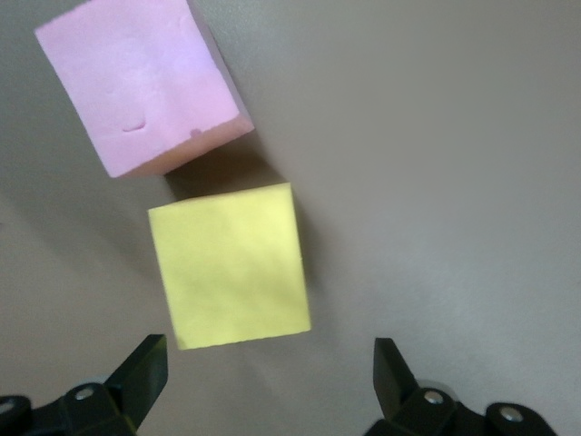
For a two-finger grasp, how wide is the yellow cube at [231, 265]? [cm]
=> About 6 centimeters
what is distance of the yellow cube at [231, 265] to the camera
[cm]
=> About 14 centimeters
